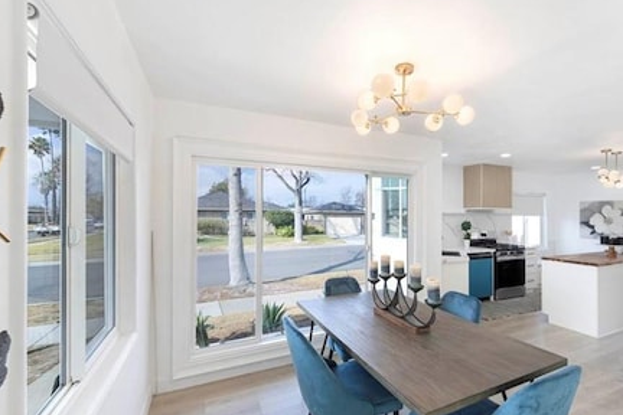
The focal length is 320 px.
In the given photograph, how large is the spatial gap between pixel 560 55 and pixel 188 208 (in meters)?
2.85

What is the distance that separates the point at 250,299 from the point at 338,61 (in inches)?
87.4

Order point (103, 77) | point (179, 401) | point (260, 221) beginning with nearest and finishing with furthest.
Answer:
point (103, 77) < point (179, 401) < point (260, 221)

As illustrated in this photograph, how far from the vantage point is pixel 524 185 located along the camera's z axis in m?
6.46

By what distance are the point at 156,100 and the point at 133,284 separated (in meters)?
1.49

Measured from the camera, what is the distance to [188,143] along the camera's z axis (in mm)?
2785

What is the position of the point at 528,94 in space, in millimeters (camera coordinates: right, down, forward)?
(1705, -876, 2395)

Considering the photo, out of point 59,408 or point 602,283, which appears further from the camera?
point 602,283

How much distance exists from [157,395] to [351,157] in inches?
107

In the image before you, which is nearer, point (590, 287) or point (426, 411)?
point (426, 411)

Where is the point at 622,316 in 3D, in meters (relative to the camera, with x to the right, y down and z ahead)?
(3.80, 1.33, 3.55)

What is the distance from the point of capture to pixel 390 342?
1.64 m

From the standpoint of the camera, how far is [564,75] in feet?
6.78

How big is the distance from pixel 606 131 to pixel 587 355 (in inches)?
94.8

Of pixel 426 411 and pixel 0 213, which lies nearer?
pixel 0 213

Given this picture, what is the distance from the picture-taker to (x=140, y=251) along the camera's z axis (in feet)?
7.39

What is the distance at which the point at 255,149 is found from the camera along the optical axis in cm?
298

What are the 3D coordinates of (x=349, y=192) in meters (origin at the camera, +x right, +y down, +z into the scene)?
(0.45, -0.16, 3.52)

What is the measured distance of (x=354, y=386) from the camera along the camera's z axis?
68.7 inches

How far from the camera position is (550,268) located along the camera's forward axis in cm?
396

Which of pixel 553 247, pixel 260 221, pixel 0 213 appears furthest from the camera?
pixel 553 247

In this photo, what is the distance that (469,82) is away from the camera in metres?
2.22

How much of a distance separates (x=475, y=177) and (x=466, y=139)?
2086 millimetres
